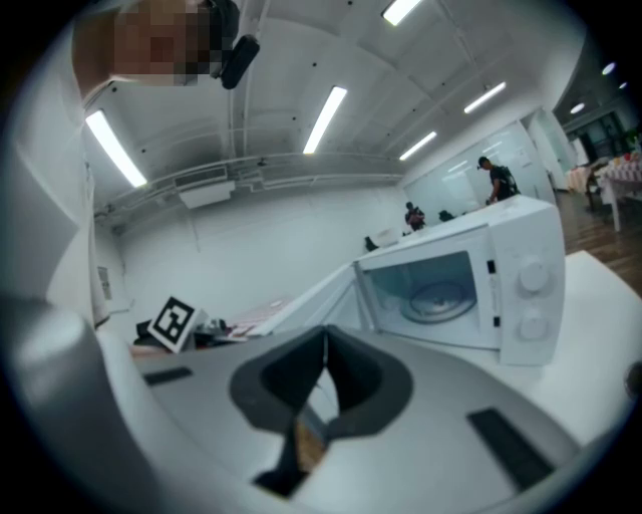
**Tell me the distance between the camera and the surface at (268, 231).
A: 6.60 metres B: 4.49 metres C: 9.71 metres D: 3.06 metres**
D

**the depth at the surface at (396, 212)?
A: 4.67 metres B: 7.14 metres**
A

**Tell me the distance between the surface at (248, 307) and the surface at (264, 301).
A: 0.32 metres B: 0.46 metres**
A

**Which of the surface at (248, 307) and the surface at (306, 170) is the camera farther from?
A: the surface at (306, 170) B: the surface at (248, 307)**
A

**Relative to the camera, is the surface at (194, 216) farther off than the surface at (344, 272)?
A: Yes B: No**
A

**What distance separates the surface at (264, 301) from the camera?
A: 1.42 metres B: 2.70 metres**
B

